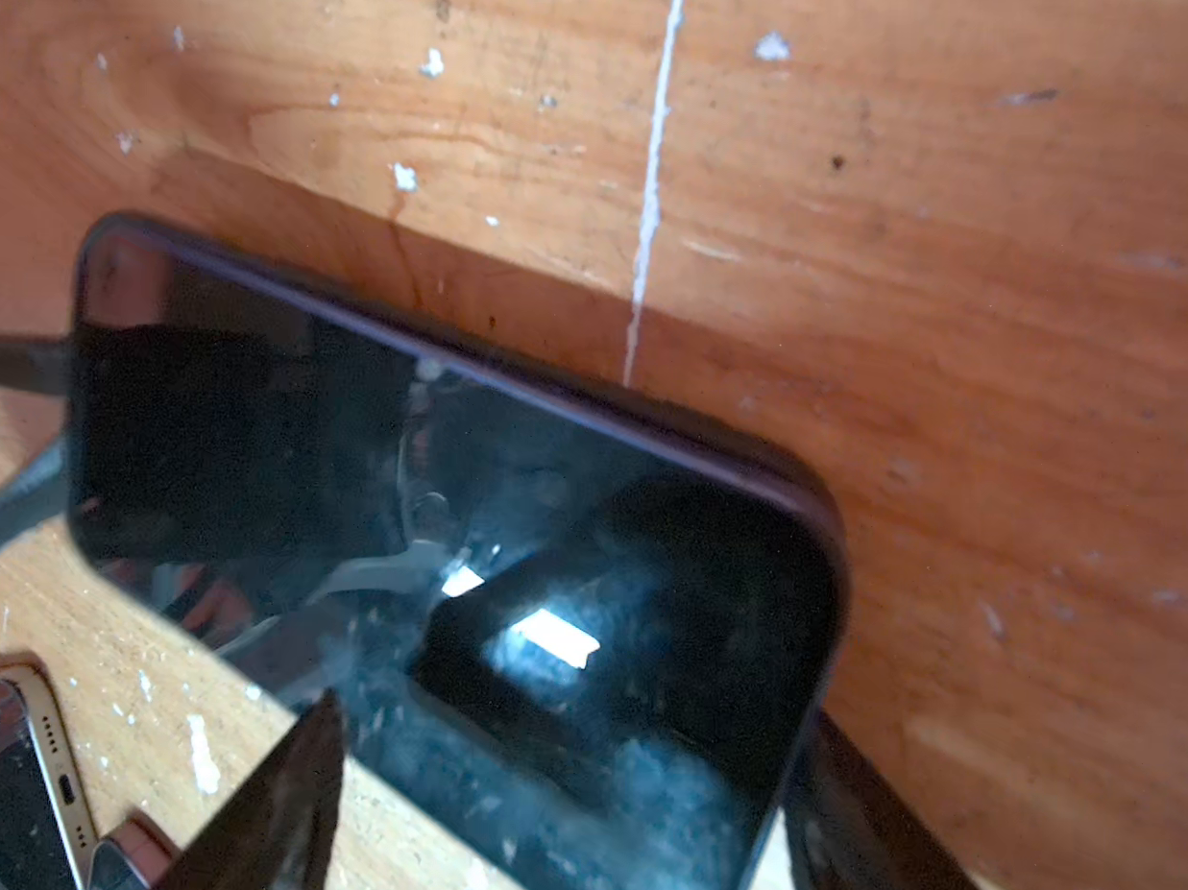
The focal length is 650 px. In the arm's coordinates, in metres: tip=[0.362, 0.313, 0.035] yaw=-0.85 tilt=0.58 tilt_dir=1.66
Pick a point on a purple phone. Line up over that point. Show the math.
Purple phone: at (424, 523)
Spot straight below the gripper: (559, 725)
Offset right in the image ≈ -0.022 m
Offset up in the image ≈ 0.026 m
Image right, in the arm's axes = (cos(yaw), sin(yaw)) = (cos(-0.85), sin(-0.85)) = (0.660, -0.751)
Image up, in the arm's axes = (-sin(yaw), cos(yaw)) = (0.751, 0.660)
Move = offset right × image right + offset up × image up = -0.022 × (0.660, -0.751) + 0.026 × (0.751, 0.660) = (0.005, 0.034) m
Target = tip + move = (0.362, 0.313) + (0.005, 0.034) = (0.367, 0.347) m
Length of the move = √(0.005² + 0.034²) = 0.034 m
Lined up to begin with (within 0.02 m)? 0.034 ≥ 0.02, so no
